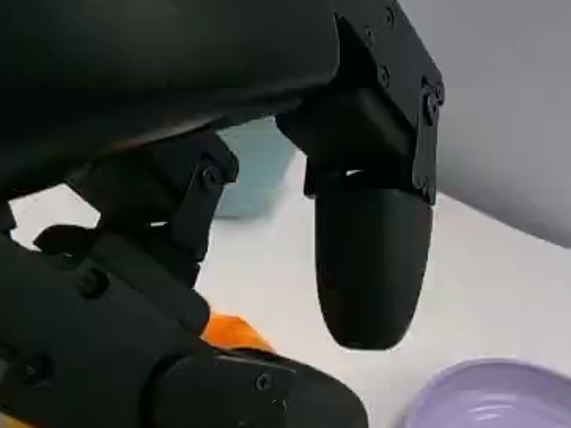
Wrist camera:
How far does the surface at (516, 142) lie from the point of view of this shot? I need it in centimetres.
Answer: 48.6 cm.
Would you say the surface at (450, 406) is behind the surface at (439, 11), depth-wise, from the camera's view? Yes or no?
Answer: No.
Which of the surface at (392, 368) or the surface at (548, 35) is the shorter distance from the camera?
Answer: The surface at (392, 368).
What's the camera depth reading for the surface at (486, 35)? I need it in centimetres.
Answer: 44.6 cm.
